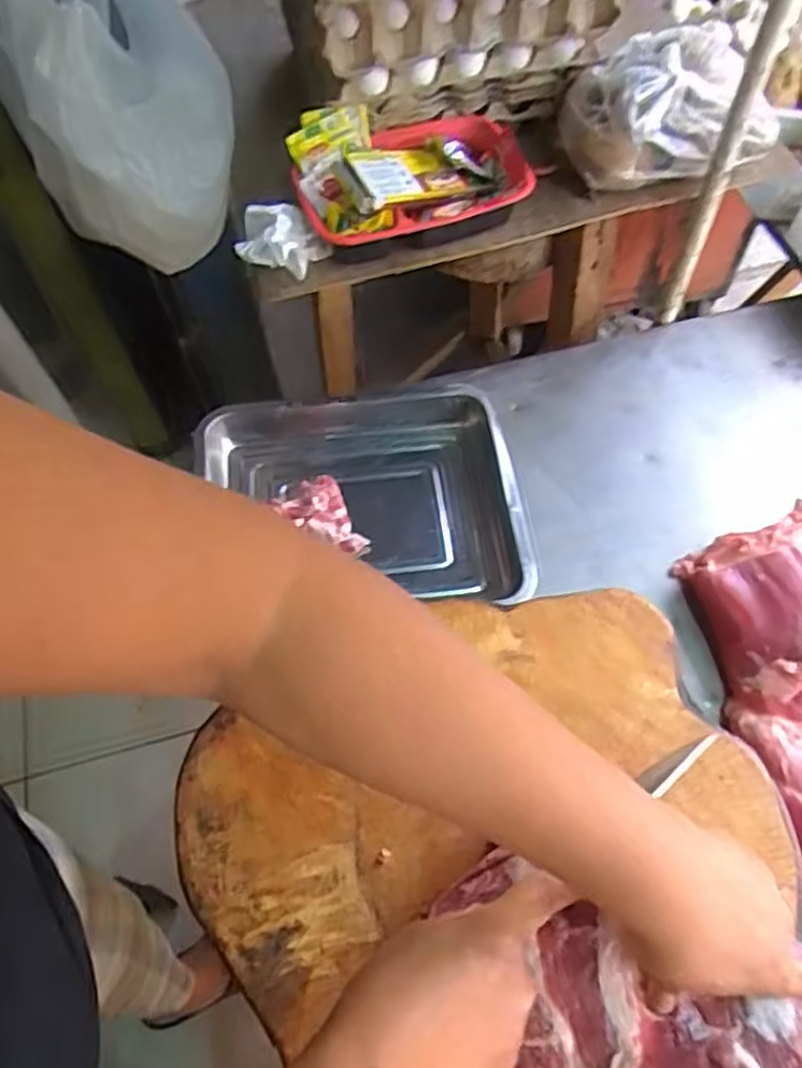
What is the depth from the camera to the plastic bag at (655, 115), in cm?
71.5
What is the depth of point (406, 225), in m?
0.707
